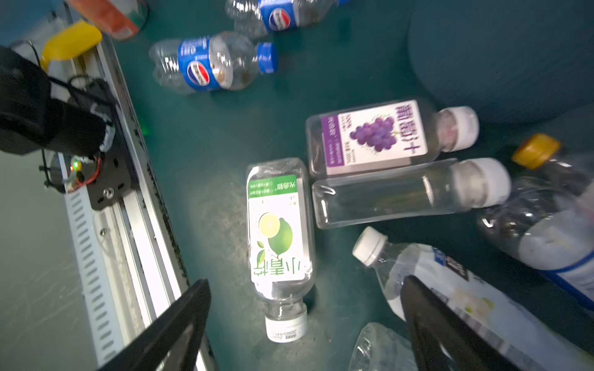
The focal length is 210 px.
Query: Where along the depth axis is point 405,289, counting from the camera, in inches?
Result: 3.4 inches
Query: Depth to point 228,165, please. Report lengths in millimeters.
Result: 277 millimeters
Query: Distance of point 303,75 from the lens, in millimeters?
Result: 282 millimeters
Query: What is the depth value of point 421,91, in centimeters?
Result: 24.8 centimeters
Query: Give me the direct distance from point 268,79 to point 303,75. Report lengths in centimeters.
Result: 5.0 centimeters
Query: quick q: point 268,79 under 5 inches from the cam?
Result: no
